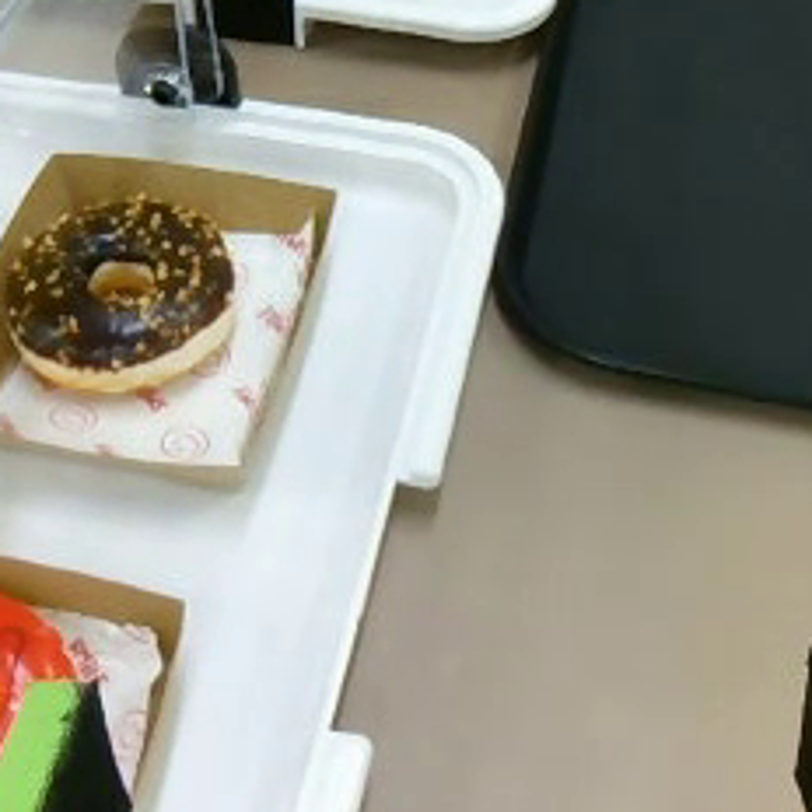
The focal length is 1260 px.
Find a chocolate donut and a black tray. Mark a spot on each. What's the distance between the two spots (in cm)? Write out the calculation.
Chocolate donut: pixel (124, 292), depth: about 49.2 cm
Black tray: pixel (785, 183), depth: about 58.0 cm
Offset in the image plane: about 30.0 cm
Depth offset = 58.0 - 49.2 = 8.8 cm
Total distance = sqrt(offset in the image plane^2 + depth offset^2) = sqrt(30.0^2 + 8.8^2) = 31.3 cm
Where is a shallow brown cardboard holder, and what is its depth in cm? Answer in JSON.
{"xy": [239, 201], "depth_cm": 54.0}
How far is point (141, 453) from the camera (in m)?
0.48
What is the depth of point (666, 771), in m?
0.41
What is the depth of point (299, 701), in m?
0.42
